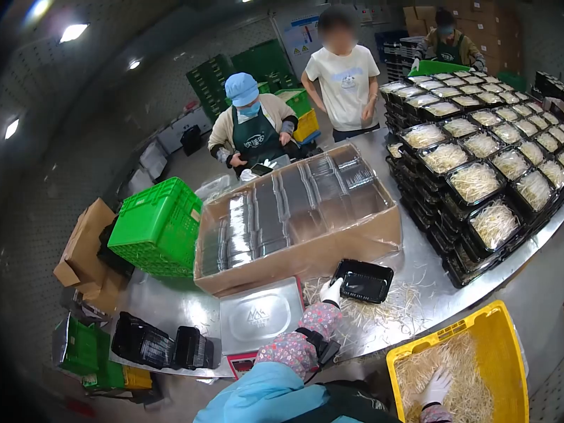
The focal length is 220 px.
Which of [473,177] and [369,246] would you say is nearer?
[473,177]

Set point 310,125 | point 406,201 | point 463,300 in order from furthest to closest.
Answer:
point 310,125
point 406,201
point 463,300

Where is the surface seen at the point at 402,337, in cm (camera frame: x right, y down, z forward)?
(35.2, 38.6, 49.8)

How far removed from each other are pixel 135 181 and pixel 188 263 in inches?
138.90

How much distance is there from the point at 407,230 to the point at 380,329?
1.309 ft

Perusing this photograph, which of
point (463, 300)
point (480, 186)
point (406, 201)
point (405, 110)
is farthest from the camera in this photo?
point (405, 110)

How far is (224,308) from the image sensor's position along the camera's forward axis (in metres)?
0.686

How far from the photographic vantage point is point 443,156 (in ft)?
1.596

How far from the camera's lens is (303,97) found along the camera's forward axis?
7.905 feet

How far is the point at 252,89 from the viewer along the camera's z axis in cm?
104.5

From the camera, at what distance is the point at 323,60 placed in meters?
1.007

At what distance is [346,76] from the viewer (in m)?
1.043

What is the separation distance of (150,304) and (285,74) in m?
5.718

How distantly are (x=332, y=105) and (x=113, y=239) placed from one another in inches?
57.87

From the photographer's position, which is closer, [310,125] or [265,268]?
[265,268]

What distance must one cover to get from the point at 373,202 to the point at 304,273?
0.366 metres

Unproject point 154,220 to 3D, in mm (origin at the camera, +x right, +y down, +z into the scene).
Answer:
(-509, 38, 753)

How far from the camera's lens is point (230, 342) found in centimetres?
60.0

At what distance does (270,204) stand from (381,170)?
1.974ft

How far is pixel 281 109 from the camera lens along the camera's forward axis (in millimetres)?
1295

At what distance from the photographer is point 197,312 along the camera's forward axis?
33.17 inches

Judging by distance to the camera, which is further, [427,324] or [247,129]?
[247,129]

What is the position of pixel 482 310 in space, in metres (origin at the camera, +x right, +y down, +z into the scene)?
(0.560, 0.292, 0.365)
